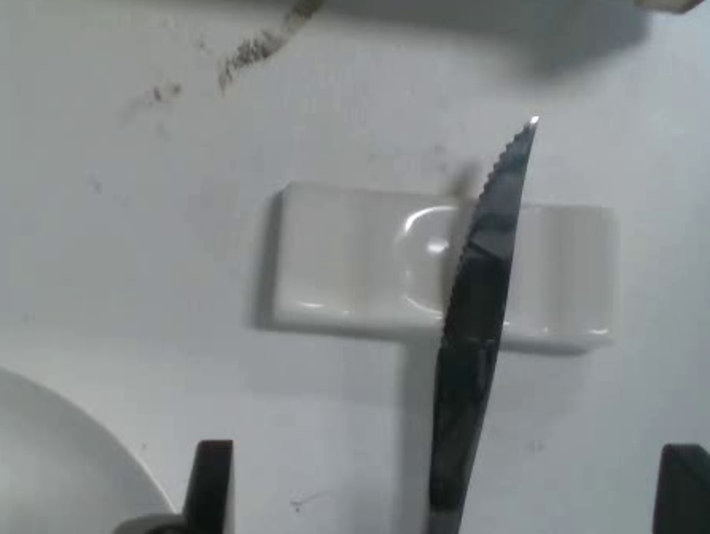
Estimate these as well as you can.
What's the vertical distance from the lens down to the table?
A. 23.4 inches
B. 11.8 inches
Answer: B.
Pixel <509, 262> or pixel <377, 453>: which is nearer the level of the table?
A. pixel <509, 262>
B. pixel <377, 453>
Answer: B.
